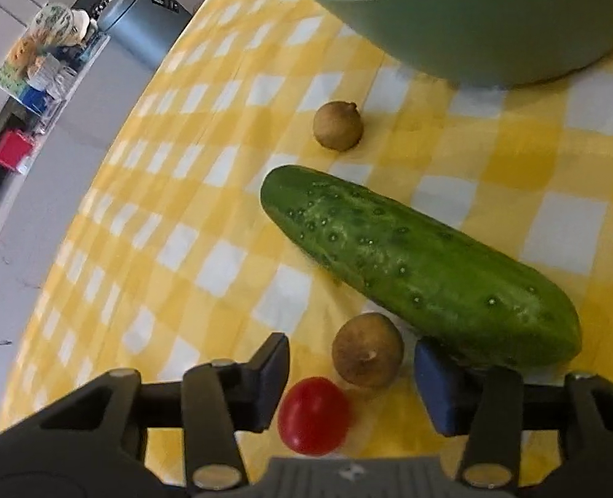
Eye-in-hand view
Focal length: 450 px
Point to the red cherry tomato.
(312, 415)
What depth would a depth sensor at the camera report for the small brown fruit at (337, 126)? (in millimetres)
224
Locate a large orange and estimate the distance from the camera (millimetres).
can't see any large orange
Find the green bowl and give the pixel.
(488, 23)
